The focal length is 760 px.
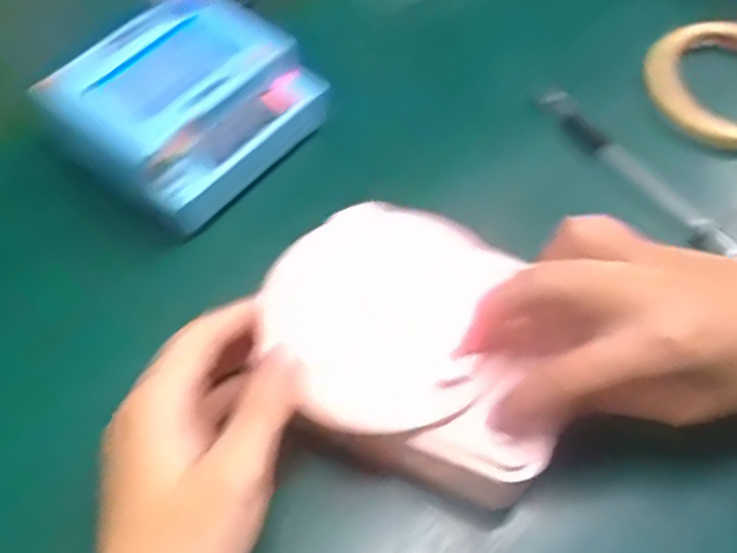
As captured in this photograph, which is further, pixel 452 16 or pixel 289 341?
pixel 452 16

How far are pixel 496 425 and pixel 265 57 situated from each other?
218 millimetres

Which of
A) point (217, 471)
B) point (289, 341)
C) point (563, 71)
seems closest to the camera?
point (217, 471)

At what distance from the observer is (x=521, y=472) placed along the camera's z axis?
11.59 inches

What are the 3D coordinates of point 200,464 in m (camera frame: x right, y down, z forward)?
(-0.060, 0.067, 0.275)

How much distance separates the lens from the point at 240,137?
0.39 m

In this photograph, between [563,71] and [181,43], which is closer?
[181,43]

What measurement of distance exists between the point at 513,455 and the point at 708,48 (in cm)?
30.8

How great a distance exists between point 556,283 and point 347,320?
0.09 metres

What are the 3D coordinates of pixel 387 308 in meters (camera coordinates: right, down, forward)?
(0.008, 0.014, 0.326)

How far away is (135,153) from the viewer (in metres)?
0.37

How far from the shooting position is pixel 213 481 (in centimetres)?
27.1

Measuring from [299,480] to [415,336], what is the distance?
0.288 feet

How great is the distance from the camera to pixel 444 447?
29.9 cm

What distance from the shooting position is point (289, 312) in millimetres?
322

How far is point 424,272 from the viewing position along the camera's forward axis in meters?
0.34

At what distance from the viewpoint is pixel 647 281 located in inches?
11.02

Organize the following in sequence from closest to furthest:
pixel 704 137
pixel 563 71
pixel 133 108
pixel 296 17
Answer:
pixel 133 108
pixel 704 137
pixel 563 71
pixel 296 17

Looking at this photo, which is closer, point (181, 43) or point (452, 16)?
point (181, 43)

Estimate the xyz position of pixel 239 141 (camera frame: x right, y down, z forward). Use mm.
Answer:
(-65, -68, 391)

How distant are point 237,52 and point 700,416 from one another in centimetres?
28.1

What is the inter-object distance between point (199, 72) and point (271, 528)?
0.23 metres

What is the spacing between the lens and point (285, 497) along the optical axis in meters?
0.34
